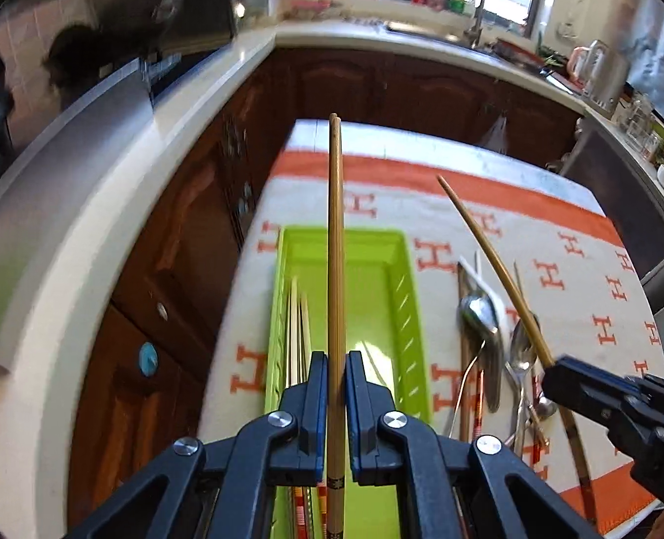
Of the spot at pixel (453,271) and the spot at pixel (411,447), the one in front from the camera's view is the spot at pixel (411,447).
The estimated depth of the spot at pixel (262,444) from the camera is 6.7 cm.
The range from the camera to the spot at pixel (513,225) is 37.9 cm.
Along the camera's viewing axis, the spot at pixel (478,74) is 71.5 cm out.
